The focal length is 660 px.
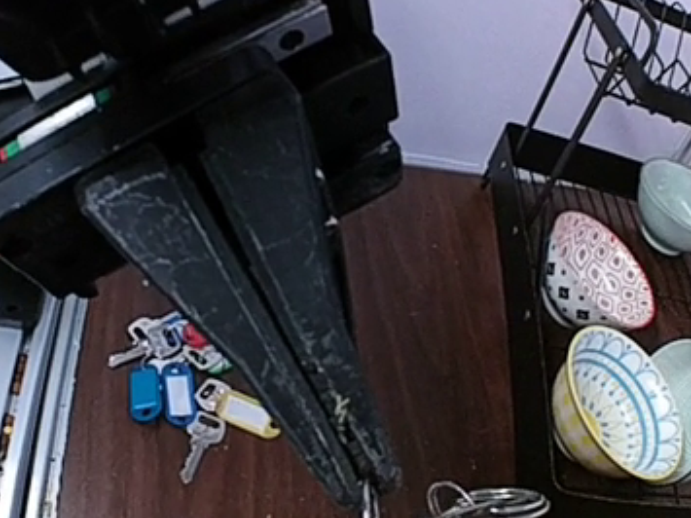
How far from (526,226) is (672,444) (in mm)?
213

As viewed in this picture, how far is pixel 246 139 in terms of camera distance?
12.3cm

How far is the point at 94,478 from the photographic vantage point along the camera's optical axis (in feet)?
1.25

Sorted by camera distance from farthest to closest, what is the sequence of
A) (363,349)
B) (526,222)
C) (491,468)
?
(526,222)
(363,349)
(491,468)

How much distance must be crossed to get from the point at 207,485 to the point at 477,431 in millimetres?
202

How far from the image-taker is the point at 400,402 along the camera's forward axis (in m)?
0.48

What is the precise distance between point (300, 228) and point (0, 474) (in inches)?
13.66

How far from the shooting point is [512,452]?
47.2 cm

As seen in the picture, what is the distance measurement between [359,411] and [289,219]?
0.04 metres

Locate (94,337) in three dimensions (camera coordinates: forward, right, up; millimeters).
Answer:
(450, -179, -59)

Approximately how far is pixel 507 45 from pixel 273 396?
2.062 ft

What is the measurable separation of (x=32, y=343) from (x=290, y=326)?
1.244 feet

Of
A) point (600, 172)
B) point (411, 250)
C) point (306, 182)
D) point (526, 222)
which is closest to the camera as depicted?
point (306, 182)

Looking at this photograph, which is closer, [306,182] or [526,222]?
[306,182]

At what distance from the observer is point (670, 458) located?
0.43 meters

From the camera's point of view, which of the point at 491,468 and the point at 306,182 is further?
the point at 491,468

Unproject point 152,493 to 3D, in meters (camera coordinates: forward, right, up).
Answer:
(0.385, -0.118, -0.149)

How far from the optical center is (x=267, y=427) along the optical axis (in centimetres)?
43.3

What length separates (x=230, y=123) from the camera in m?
0.12

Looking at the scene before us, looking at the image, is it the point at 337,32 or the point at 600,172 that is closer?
the point at 337,32

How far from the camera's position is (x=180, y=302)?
117 millimetres

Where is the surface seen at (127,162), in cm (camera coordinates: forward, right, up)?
(12.2, -4.2, 1.8)

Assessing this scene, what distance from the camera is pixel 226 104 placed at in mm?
124
